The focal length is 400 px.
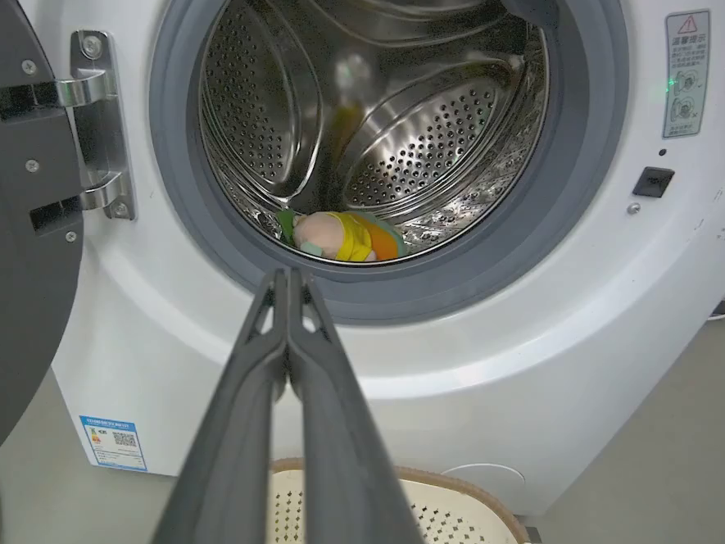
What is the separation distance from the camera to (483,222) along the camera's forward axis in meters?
0.41

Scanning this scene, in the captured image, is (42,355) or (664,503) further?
(664,503)

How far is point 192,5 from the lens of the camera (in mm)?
234

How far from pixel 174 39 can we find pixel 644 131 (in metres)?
0.33

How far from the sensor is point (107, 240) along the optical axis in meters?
0.32

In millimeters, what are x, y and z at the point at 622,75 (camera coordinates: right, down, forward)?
(169, -129, 282)

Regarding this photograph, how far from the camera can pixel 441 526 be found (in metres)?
0.48

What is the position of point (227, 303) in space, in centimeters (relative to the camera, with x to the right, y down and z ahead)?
(-13.0, 3.1, 37.1)

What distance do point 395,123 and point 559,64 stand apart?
395mm

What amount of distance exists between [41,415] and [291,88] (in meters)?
0.65

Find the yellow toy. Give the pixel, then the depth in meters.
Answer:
(342, 238), 0.513 meters

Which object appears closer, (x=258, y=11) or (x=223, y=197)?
(x=223, y=197)

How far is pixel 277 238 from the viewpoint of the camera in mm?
474

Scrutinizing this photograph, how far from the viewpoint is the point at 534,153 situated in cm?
35.9

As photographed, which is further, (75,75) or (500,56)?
(500,56)

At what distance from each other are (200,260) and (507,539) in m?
0.41

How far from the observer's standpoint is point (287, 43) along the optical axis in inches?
23.27

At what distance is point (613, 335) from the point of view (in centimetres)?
38.3
